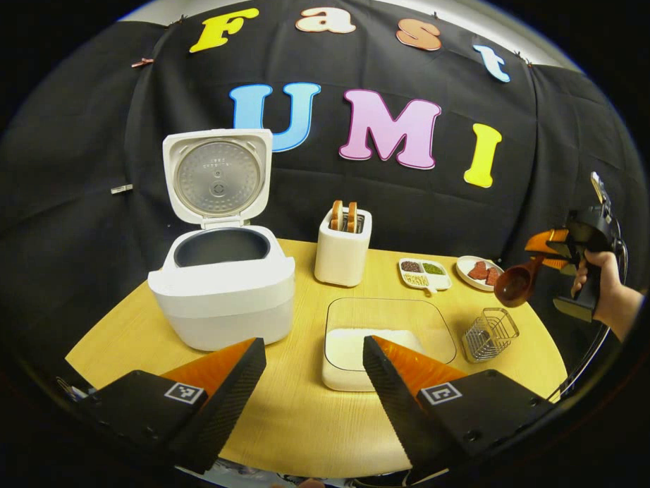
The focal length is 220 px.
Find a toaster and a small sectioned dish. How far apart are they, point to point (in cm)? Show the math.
Toaster: at (343, 248), depth ~ 50.5 cm
Small sectioned dish: at (424, 274), depth ~ 59.7 cm
Offset in the image plane ~ 27.5 cm
Depth offset = 59.7 - 50.5 = 9.2 cm
Total distance = sqrt(offset in the image plane**2 + depth offset**2) = sqrt(27.5**2 + 9.2**2) = 29.0 cm
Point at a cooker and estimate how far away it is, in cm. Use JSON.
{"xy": [222, 290], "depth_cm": 26.4}
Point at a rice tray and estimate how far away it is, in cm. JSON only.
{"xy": [350, 355], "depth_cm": 32.8}
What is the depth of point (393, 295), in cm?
53.3
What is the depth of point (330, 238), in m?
0.504
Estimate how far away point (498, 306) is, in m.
0.460
